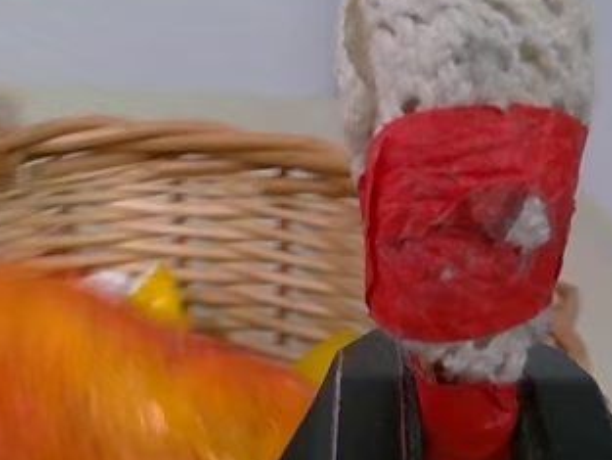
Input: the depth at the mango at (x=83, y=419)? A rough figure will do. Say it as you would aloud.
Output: fifteen centimetres
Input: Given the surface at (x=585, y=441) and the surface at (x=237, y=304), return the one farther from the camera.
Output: the surface at (x=237, y=304)
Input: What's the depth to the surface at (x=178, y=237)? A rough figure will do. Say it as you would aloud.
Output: twenty-five centimetres
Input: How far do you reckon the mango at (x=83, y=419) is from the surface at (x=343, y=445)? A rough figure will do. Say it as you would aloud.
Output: ten centimetres
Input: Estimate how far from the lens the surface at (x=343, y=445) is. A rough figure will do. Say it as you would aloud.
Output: six centimetres
